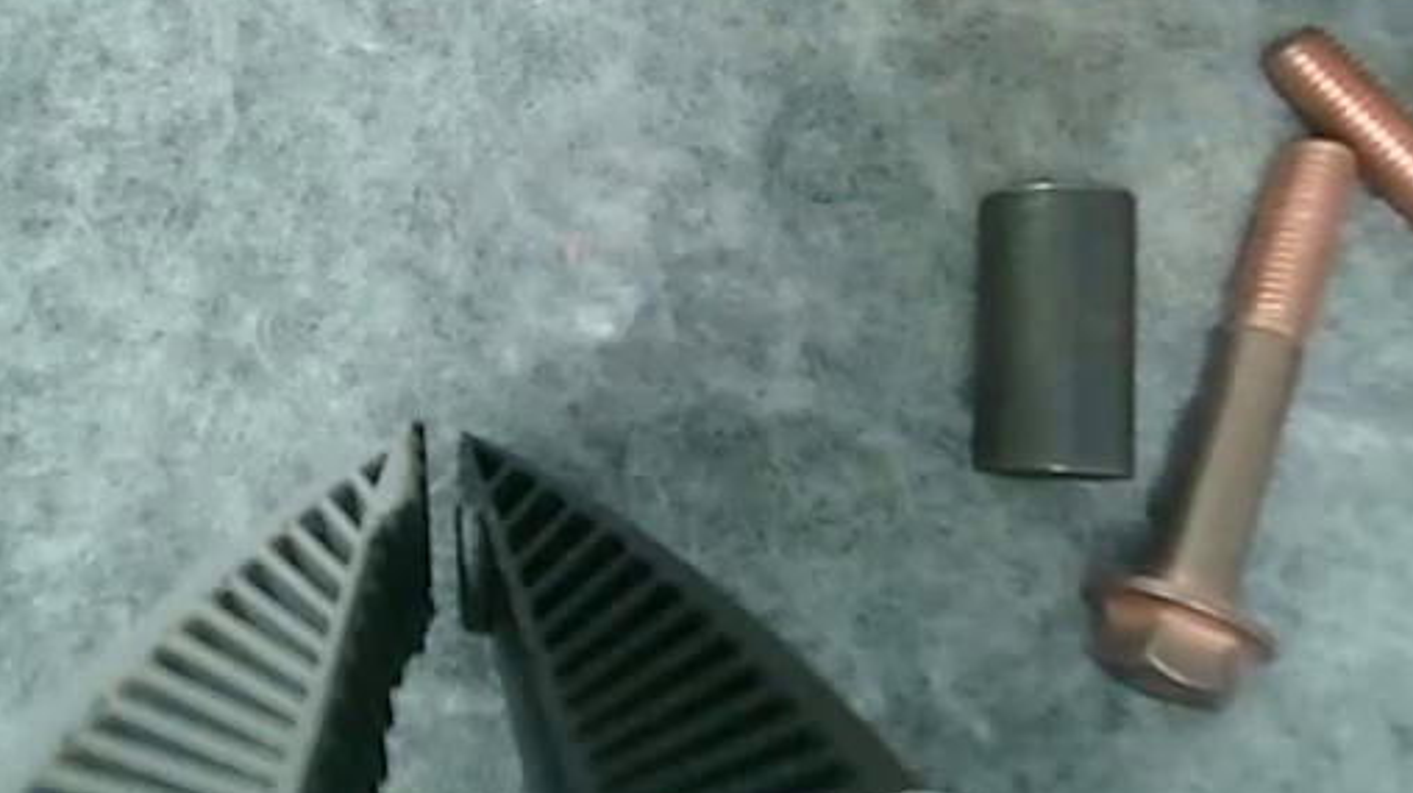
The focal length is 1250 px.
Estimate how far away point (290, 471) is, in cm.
14.2
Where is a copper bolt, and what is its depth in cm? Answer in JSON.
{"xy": [1175, 633], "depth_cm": 13.1}
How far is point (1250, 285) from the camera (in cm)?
14.5
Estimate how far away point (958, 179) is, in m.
0.15
